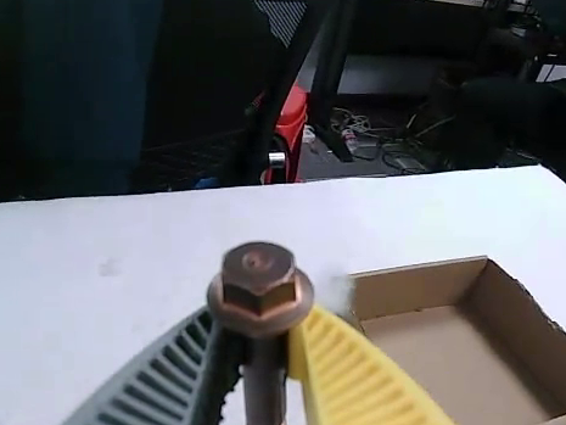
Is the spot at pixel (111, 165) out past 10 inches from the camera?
Yes

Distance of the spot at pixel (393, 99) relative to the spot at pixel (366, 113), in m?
0.152 meters

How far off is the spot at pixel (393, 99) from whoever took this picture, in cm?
275.6 centimeters

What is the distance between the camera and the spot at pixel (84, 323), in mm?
465 millimeters

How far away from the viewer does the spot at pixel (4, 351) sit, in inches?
16.9 inches

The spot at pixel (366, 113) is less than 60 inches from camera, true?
No

